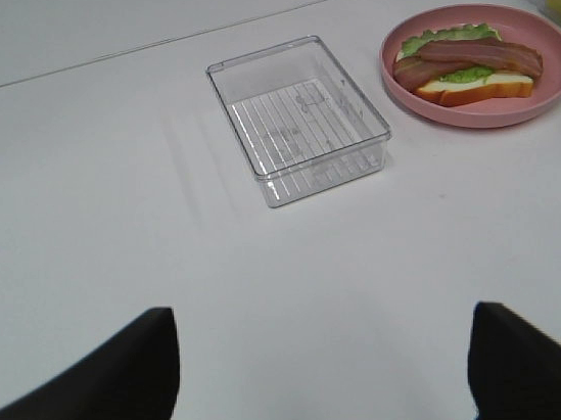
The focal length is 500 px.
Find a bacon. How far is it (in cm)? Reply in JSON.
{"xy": [488, 51], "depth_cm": 55.3}
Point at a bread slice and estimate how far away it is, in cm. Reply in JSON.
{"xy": [502, 84], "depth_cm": 53.7}
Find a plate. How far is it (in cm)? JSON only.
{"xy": [522, 28], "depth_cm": 60.2}
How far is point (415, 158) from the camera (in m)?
0.505
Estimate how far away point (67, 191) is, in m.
0.508
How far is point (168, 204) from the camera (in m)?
0.488
